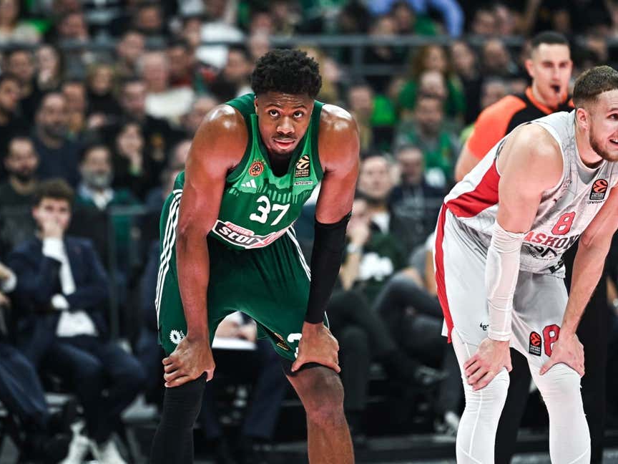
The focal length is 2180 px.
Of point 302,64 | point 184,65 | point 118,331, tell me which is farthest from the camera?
point 184,65

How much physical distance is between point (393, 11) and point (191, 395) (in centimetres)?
1416

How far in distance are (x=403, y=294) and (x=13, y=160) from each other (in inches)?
116

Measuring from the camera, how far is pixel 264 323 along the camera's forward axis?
8.30m

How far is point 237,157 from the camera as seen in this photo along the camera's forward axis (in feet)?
25.2

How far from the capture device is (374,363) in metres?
14.0

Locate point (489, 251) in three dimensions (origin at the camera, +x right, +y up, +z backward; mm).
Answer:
(674, -73, -8162)

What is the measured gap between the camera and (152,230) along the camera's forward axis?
14640mm

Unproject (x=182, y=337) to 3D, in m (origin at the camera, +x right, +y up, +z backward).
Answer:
(-0.47, -0.39, -8.14)

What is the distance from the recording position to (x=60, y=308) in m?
13.0

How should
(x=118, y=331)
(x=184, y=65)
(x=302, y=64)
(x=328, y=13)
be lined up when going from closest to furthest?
1. (x=302, y=64)
2. (x=118, y=331)
3. (x=184, y=65)
4. (x=328, y=13)

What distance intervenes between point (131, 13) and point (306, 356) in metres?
13.2

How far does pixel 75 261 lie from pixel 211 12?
8.22 meters

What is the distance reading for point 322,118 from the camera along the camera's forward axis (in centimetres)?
787

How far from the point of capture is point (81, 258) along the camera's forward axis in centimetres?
1342

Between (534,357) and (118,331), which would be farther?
(118,331)

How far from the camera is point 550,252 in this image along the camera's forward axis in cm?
851

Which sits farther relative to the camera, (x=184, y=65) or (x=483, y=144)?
(x=184, y=65)

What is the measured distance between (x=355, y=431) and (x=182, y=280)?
5.20m

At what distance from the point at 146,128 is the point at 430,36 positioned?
4.79m

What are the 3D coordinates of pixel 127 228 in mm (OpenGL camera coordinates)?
(-1275, 28, -15323)

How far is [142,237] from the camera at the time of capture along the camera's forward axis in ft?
48.5

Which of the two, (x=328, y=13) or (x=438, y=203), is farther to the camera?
(x=328, y=13)
